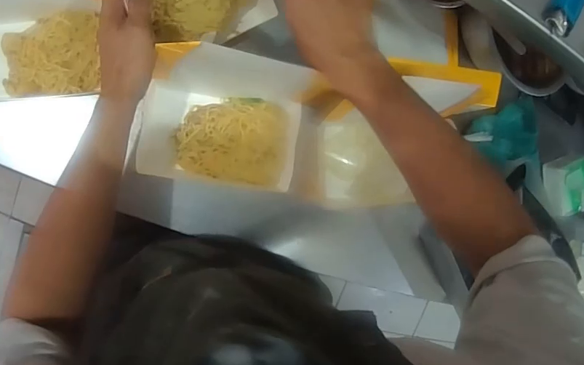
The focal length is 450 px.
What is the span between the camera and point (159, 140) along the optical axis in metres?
0.577

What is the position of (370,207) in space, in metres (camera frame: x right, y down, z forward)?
(0.121, 0.039, 0.682)

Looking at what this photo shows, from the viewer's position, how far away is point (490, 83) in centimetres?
58.5

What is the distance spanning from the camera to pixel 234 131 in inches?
22.93

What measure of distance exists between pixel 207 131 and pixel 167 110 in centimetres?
6.1

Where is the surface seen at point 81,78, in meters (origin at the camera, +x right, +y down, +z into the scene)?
(-0.272, -0.131, 0.522)

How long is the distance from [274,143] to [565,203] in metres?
0.589

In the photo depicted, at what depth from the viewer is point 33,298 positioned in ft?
1.115

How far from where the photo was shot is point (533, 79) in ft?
2.101

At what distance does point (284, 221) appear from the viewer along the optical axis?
0.652 metres

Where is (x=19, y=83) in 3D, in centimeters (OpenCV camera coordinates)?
(-36.3, -12.4, 50.6)

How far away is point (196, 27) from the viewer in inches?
20.05

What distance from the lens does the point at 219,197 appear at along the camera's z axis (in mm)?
604

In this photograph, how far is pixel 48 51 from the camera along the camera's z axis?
0.501 m
